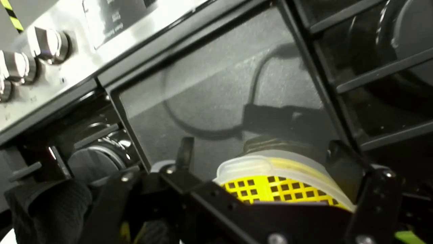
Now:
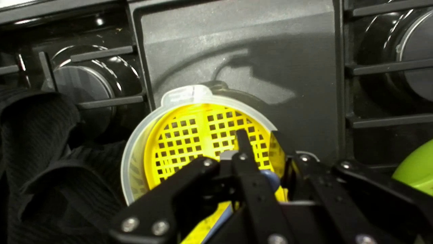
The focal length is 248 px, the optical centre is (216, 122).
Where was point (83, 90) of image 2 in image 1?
[96, 168]
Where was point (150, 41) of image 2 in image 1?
[132, 114]
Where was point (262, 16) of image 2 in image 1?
[222, 59]
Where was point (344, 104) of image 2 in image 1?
[342, 127]
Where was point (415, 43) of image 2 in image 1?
[412, 31]
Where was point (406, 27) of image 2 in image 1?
[395, 17]
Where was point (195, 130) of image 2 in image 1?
hidden
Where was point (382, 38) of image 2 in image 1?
[371, 36]
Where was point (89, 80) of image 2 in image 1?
[98, 158]
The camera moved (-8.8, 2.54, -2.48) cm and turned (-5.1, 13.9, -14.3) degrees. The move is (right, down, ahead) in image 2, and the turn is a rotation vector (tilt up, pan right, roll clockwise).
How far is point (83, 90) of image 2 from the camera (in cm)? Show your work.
Match in image 1: (96, 168)
Lens distortion: small
With the camera's turn undone = (96, 168) rotated by (5.1, -13.9, 14.3) degrees = (5, 107)
Shift in x = 5 - 83 = -78 px
Pixels from centre = 5 - 216 = -211 px
Depth = (focal length * move right - pixels from centre * move ahead) / shift = (248 * (-8.8) - (-211) * (-2.48)) / (-78) = (-2182.4 - 523.28) / (-78) = -2705.68 / (-78) = 34.7 cm
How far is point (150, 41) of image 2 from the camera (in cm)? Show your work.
Match in image 1: (132, 114)
Lens distortion: small
With the camera's turn undone = (132, 114) rotated by (5.1, -13.9, 14.3) degrees = (65, 58)
Shift in x = 65 - 150 = -85 px
Pixels from centre = 65 - 216 = -151 px
Depth = (focal length * move right - pixels from centre * move ahead) / shift = (248 * (-8.8) - (-151) * (-2.48)) / (-85) = (-2182.4 - 374.48) / (-85) = -2556.88 / (-85) = 30.1 cm
